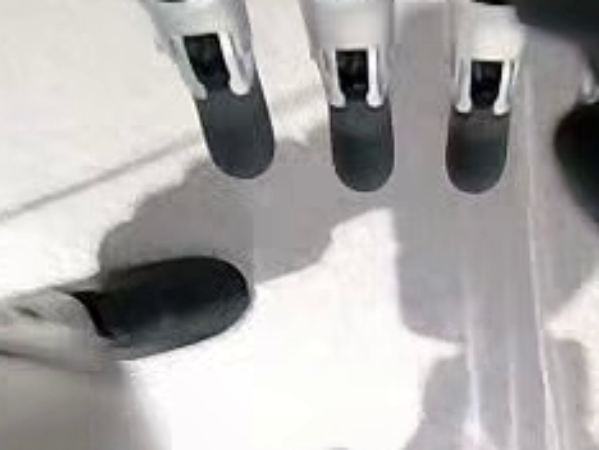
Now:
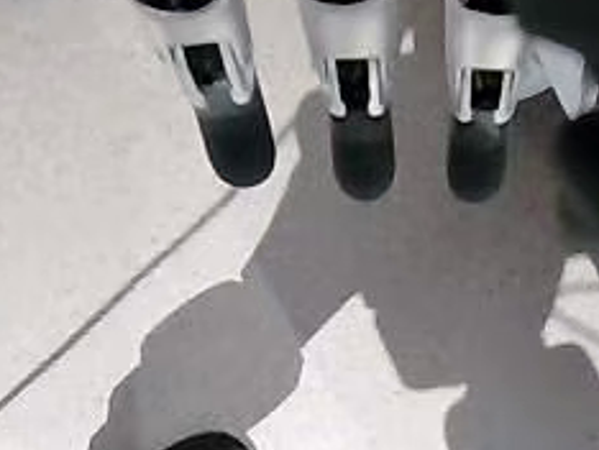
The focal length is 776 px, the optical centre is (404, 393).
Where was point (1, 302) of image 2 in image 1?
[62, 74]
